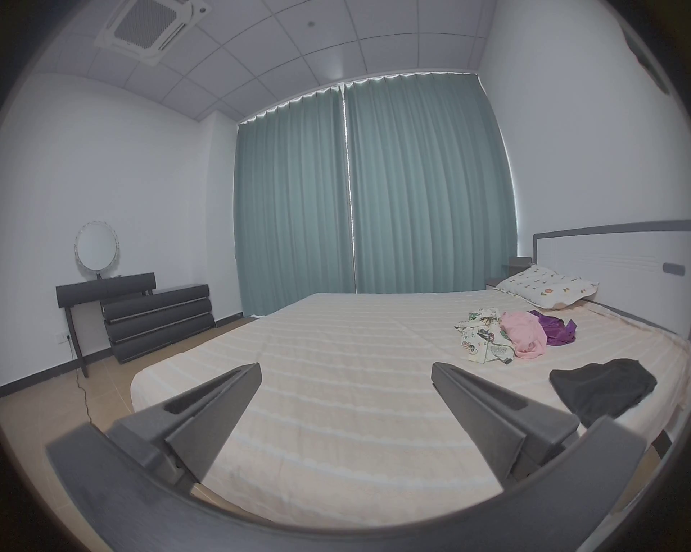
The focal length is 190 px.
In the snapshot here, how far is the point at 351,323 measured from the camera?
34.58 inches

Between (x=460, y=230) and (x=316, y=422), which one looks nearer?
(x=316, y=422)

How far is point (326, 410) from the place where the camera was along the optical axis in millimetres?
350

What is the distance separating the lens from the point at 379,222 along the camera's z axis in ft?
5.903

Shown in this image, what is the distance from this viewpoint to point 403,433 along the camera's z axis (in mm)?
273

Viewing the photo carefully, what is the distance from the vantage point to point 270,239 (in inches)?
84.79

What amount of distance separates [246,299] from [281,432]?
244.1 centimetres

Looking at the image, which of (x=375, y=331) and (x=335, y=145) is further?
(x=335, y=145)

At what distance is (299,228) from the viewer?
2036mm

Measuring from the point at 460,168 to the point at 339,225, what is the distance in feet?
4.506

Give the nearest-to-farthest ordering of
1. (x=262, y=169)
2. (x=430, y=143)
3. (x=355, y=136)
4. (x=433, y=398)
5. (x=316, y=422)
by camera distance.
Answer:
1. (x=316, y=422)
2. (x=433, y=398)
3. (x=430, y=143)
4. (x=355, y=136)
5. (x=262, y=169)

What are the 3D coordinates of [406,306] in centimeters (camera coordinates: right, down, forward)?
(37.6, 18.2, 111.4)

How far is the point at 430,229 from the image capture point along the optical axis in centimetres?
167.9

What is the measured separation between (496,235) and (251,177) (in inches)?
115.67

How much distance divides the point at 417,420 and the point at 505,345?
37.8 centimetres

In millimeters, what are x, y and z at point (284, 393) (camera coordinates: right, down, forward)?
(-150, 290, 403)

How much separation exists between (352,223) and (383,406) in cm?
172.7

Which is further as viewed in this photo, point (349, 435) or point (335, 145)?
point (335, 145)

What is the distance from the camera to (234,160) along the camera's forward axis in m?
2.161

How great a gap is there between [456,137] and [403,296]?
1737 mm

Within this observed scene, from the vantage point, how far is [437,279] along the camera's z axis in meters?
1.719

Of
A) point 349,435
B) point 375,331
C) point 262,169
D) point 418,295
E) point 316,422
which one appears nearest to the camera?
point 349,435

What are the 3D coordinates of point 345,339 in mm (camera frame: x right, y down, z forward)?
(1, 247, 706)
